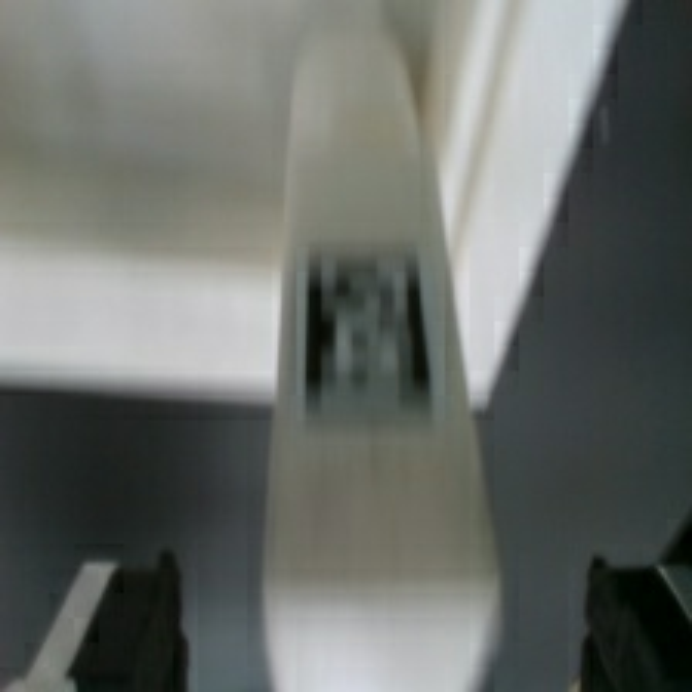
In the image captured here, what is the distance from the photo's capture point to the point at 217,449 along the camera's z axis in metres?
0.208

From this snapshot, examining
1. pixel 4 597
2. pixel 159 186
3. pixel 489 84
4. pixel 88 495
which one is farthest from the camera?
pixel 4 597

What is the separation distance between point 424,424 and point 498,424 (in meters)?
0.153

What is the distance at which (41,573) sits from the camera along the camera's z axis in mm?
237

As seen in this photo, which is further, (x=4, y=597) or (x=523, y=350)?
(x=4, y=597)

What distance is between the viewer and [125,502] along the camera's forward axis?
0.716 ft

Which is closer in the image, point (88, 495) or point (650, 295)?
point (650, 295)

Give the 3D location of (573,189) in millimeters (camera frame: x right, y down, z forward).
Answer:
(74, -28, 163)

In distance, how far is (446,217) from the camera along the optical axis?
0.127 meters

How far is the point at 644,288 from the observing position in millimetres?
185

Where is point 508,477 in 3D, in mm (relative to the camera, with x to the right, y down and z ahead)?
(74, 36, 230)

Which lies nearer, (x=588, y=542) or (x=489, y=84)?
(x=489, y=84)

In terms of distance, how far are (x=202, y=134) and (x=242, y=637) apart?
18.9 centimetres

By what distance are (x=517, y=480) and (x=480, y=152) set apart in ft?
0.449

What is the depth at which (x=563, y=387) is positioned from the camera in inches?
8.10

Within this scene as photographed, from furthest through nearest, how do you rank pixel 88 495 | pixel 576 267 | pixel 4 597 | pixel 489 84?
pixel 4 597 > pixel 88 495 > pixel 576 267 > pixel 489 84

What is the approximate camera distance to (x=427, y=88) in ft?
0.431

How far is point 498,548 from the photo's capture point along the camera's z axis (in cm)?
25.5

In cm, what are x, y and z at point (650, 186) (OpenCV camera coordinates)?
(10.1, -2.9, 16.5)

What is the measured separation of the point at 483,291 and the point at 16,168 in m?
0.130

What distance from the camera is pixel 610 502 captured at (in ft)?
0.802

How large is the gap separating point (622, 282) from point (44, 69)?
0.192m

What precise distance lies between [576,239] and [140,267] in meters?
0.141
